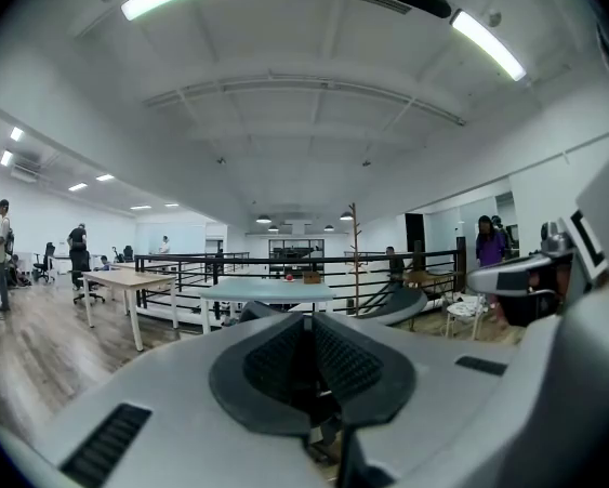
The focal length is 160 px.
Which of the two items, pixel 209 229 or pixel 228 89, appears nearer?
pixel 228 89

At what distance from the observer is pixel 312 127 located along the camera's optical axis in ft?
9.92

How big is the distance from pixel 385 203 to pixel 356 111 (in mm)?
3663

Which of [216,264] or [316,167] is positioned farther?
[316,167]

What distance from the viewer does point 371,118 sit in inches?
105.44

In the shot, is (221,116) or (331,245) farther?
(331,245)

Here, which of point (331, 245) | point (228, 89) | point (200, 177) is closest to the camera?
point (228, 89)

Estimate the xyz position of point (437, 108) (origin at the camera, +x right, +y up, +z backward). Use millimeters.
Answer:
(2379, 2362, -1851)

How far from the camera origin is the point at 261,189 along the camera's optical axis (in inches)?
252.16

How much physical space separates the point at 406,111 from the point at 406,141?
101.6 centimetres

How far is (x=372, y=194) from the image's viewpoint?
20.500ft

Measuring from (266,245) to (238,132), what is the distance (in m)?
6.23

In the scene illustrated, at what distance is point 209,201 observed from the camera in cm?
457.0

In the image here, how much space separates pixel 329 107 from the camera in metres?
2.49

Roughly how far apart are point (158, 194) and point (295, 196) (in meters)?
5.35

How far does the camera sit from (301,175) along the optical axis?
5.44 metres

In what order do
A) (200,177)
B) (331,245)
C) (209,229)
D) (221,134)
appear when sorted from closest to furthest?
(221,134)
(200,177)
(209,229)
(331,245)

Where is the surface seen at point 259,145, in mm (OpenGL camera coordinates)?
(-1183, 2529, -3715)

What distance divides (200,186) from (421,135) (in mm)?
5895

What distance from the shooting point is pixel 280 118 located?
2791 millimetres

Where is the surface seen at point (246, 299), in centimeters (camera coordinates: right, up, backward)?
(-51.2, -49.0, -137.2)

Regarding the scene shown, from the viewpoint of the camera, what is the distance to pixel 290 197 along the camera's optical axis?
7.23m

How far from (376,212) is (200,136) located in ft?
20.69
